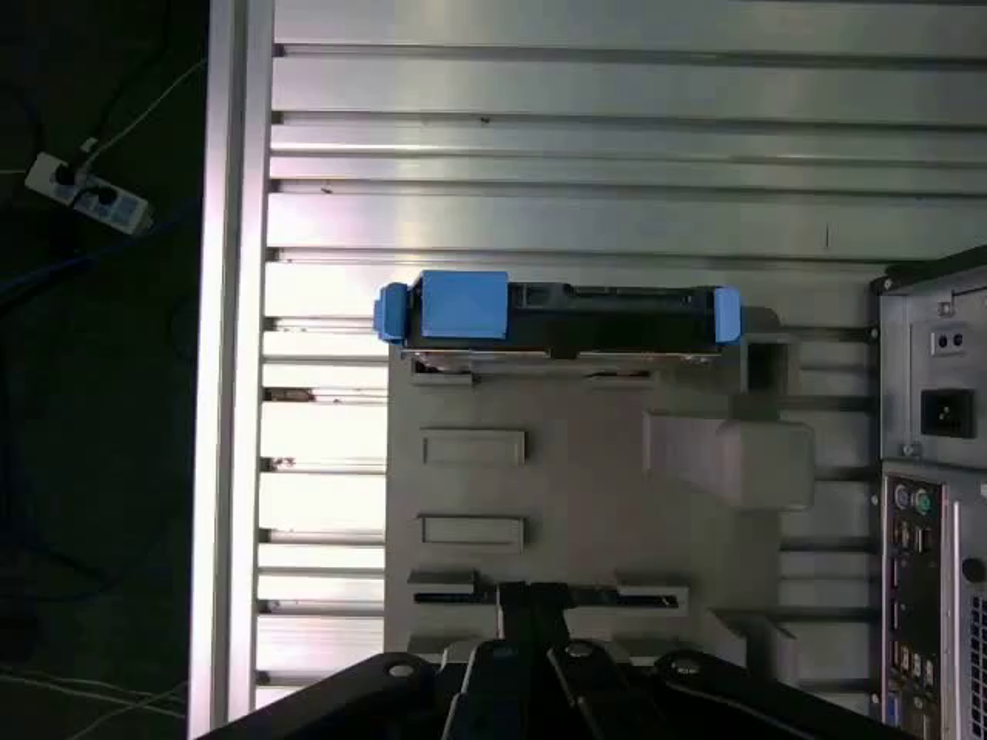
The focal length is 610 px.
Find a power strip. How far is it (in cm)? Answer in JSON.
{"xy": [128, 215], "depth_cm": 116.5}
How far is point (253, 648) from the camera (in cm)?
34.3
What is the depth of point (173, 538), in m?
1.167
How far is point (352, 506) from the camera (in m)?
0.344
